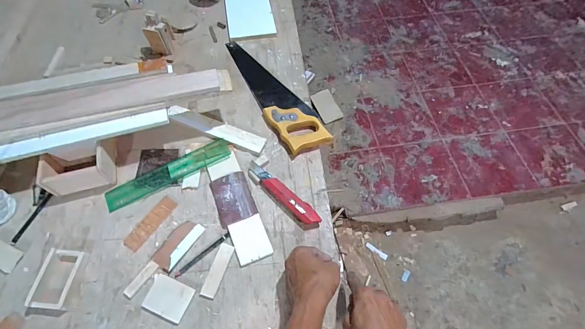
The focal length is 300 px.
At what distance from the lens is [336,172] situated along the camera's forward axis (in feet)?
4.30

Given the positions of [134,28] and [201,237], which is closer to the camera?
[201,237]

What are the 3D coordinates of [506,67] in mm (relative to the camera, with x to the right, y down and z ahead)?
(1211, -548, 1691)

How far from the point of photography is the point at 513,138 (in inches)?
56.17

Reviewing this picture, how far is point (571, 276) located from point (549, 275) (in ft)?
0.27

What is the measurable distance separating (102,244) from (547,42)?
7.894 ft

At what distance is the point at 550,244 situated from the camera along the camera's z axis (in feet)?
4.10

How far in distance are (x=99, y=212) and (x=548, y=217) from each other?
5.451 ft

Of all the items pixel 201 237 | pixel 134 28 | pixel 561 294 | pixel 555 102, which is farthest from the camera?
pixel 555 102

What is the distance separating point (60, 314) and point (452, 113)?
1.62 metres

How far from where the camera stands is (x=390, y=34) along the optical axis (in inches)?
72.02

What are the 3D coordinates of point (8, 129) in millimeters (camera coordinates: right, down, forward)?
(-529, -66, 558)

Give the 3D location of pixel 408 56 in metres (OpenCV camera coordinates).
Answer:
(0.667, -0.624, 1.723)

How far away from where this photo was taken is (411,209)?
1.22 metres

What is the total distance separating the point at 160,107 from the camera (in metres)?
0.60

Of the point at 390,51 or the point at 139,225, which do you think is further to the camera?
the point at 390,51

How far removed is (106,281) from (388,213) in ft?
3.29

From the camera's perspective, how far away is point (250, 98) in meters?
0.73

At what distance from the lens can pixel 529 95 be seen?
5.115ft

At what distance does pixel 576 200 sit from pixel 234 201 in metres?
1.56

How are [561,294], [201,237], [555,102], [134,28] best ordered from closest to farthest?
[201,237] → [134,28] → [561,294] → [555,102]

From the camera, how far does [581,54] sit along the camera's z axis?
5.709ft

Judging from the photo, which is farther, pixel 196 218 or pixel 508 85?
pixel 508 85
